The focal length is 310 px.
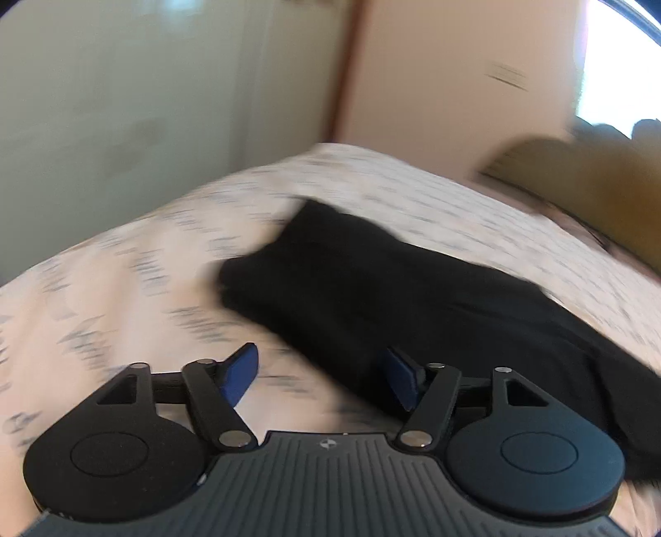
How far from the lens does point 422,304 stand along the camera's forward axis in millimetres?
210

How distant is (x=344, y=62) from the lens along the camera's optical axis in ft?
4.157

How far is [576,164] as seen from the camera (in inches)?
40.02

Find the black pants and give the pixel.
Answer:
[413,289]

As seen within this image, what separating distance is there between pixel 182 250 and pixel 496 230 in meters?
0.479

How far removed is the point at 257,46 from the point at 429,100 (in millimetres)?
915

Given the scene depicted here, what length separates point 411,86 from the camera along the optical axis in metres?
1.233

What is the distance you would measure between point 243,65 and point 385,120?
0.909 m

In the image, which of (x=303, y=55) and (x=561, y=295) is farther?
(x=303, y=55)

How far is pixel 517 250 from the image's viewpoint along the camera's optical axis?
417 mm

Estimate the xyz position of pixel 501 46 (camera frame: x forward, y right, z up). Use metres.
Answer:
(0.944, 0.822, 1.097)

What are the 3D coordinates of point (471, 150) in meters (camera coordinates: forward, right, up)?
(1.262, 0.697, 0.623)

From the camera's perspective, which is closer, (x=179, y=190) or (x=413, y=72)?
(x=179, y=190)

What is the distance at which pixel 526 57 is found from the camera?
91.7 centimetres

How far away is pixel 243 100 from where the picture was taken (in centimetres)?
73.8

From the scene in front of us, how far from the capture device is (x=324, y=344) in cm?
16.1

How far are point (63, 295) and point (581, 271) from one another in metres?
0.716

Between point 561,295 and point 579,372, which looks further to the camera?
point 561,295
